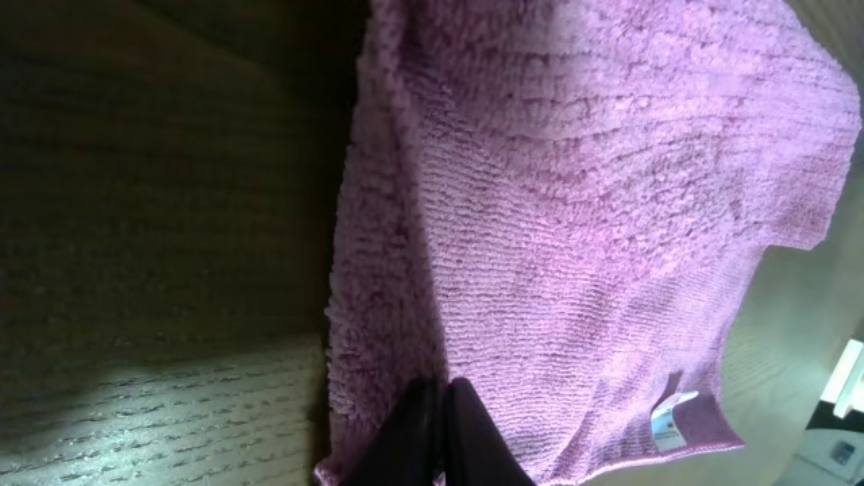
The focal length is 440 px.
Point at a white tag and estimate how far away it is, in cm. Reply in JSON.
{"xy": [670, 440], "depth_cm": 22.5}
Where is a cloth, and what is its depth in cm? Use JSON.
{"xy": [604, 141], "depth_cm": 12.4}
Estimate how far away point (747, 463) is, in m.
0.462
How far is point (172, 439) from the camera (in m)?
0.087
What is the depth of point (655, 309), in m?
0.185
